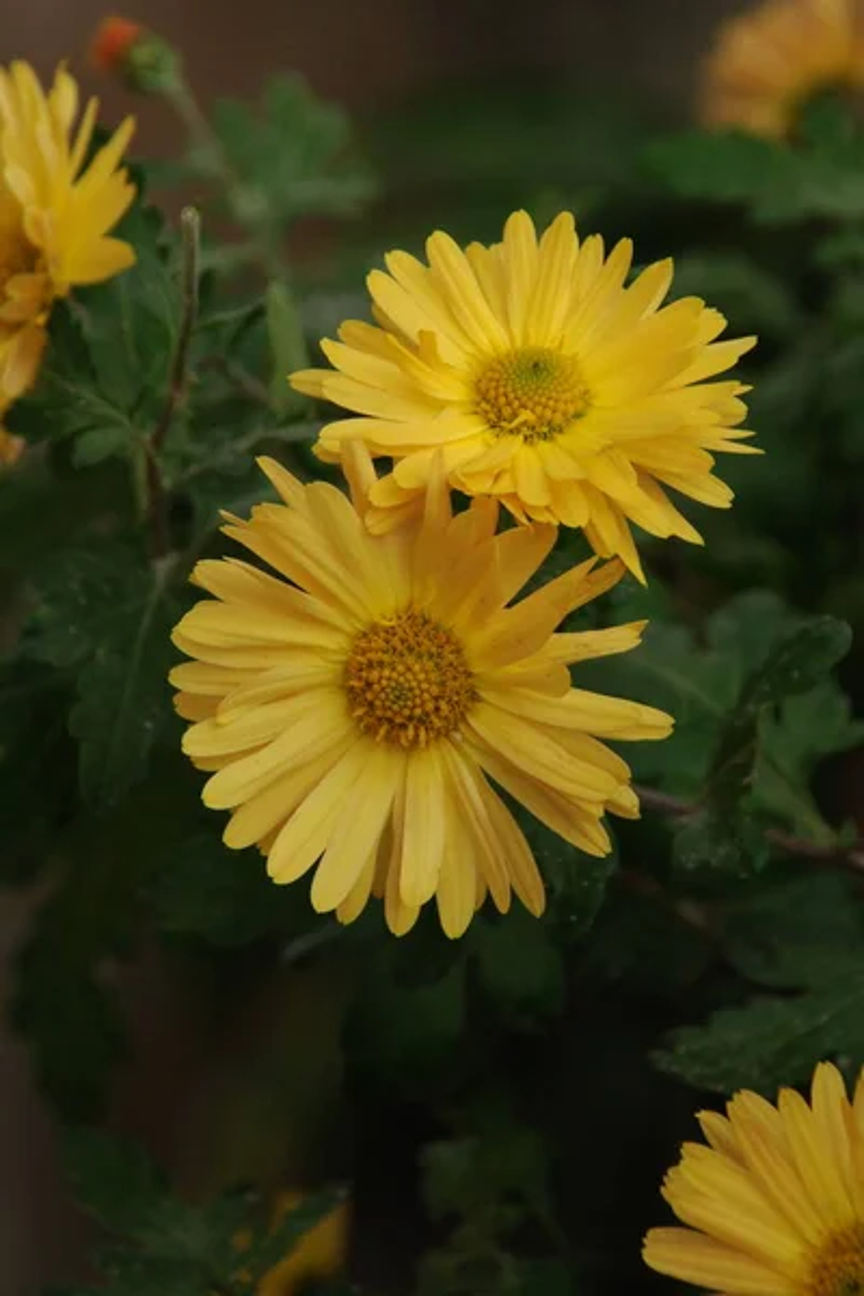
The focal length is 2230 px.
Q: which one closer to camera, the point at x=435, y=737 or the point at x=733, y=160?
A: the point at x=435, y=737
B: the point at x=733, y=160
A: A
Q: distance camera the yellow chrysanthemum flower at x=400, y=703
A: 22.8 centimeters
B: 14.9 centimeters
A: A
Q: What's the distance between the pollen disc florets at x=409, y=681 and the flower stem at x=176, y=385?
A: 2.3 centimeters
B: 4.8 centimeters
A: B
Q: distance camera the serrated green leaf at x=109, y=659
A: 50.0 centimeters
B: 24.7 centimeters
A: B
Q: What is the distance between the yellow chrysanthemum flower at x=400, y=703 and the green leaf at x=737, y=716, measured point to point?
A: 15.0 centimeters
B: 4.6 centimeters
C: 8.4 centimeters
D: 2.6 centimeters
A: B
